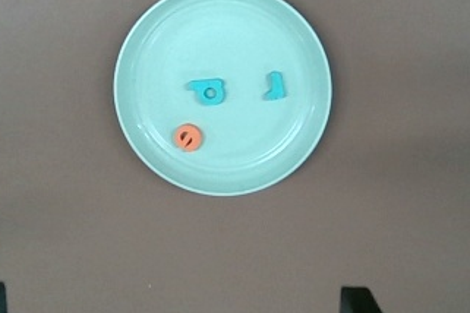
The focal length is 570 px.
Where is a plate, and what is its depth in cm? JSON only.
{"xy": [223, 84], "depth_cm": 53.6}
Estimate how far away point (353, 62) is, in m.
0.528
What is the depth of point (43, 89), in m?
0.555
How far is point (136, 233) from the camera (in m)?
0.579
